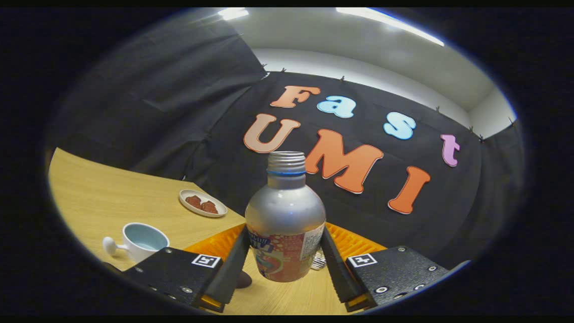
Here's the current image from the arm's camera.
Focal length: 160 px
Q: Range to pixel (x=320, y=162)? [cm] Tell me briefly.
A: Estimated at 85.0 cm.
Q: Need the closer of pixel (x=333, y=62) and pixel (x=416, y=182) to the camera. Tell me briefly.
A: Closer: pixel (x=416, y=182)
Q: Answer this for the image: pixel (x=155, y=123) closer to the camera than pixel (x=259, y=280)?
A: No
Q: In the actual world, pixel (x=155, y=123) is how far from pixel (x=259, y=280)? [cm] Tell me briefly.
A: Around 100.3 cm.
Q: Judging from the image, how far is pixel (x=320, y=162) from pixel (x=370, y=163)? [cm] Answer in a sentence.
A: It comes to 26.6 cm.
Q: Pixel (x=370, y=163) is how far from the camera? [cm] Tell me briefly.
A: Estimated at 77.5 cm.
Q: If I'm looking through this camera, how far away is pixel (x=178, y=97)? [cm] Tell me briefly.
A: Approximately 76.0 cm.
